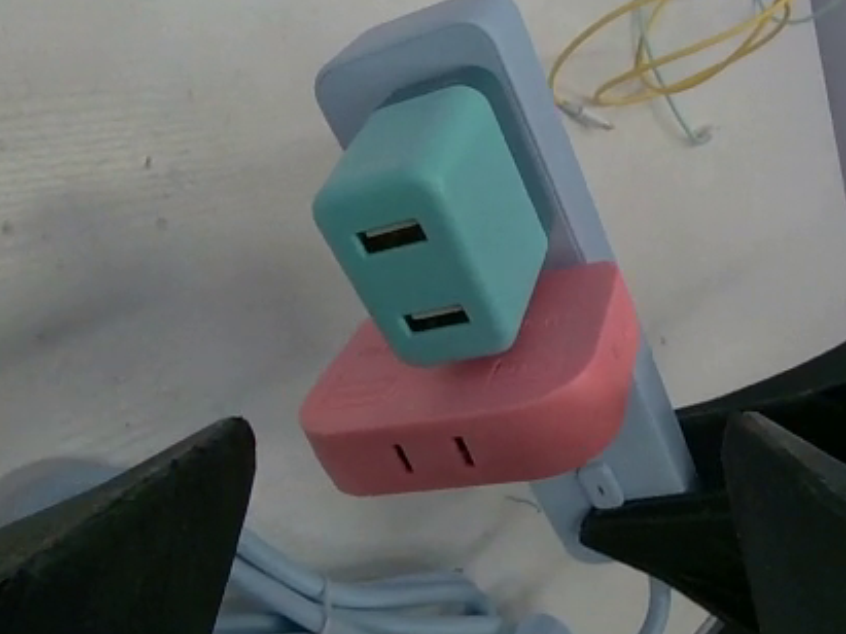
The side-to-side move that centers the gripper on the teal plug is 0.3 inches left.
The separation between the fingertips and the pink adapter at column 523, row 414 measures 0.5 inches.
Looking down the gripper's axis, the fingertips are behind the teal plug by 0.5 inches.
